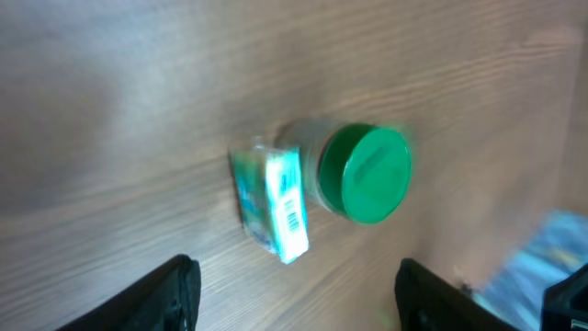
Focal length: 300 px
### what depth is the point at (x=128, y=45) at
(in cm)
17.5cm

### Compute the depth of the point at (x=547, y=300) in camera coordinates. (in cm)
26.5cm

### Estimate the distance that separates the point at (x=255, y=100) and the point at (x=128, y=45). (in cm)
8.9cm

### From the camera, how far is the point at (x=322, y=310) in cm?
31.7cm

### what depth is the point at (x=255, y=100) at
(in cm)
22.6cm

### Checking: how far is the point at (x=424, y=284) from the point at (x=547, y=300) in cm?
28.4cm

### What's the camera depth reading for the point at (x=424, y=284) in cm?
7.6cm

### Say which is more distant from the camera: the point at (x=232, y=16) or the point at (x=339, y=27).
the point at (x=339, y=27)

